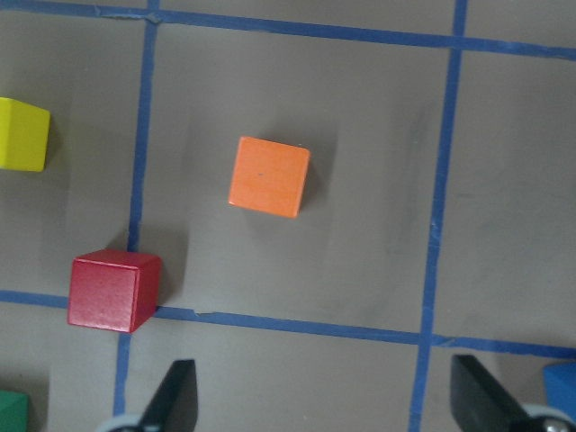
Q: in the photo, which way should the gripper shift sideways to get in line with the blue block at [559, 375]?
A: right
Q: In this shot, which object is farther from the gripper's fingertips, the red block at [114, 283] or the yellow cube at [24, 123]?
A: the yellow cube
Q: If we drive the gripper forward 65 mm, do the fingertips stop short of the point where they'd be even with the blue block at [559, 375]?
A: yep
